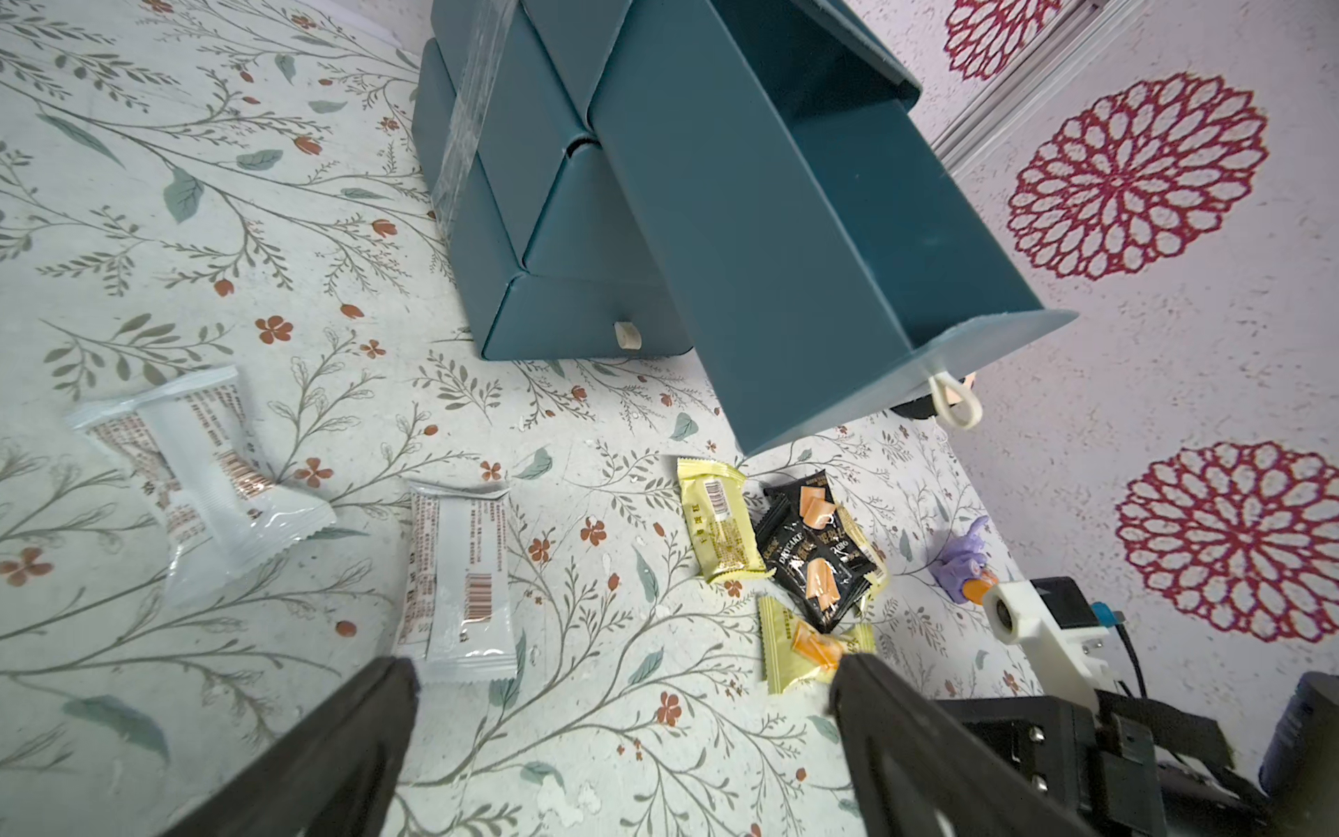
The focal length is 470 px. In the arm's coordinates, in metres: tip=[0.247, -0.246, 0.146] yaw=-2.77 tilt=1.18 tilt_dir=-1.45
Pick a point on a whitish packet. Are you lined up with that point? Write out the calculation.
Whitish packet: pixel (174, 431)
Going straight down, the gripper lands at: (461, 734)
Error right in the picture ~ -0.132 m
Error up in the picture ~ 0.088 m
Picture right, in the arm's axes = (cos(yaw), sin(yaw)) = (cos(-2.77), sin(-2.77)) = (-0.932, -0.363)
Picture up, in the arm's axes = (-sin(yaw), cos(yaw)) = (0.363, -0.932)
Move = error right * picture right + error up * picture up = -0.132 * (-0.932, -0.363) + 0.088 * (0.363, -0.932) = (0.155, -0.034) m
New position = tip + move = (0.247, -0.246) + (0.155, -0.034) = (0.402, -0.280) m
Distance to move = sqrt(0.155**2 + (-0.034)**2) = 0.159 m
Lined up (within 0.02 m)? 0.159 >= 0.02, so no
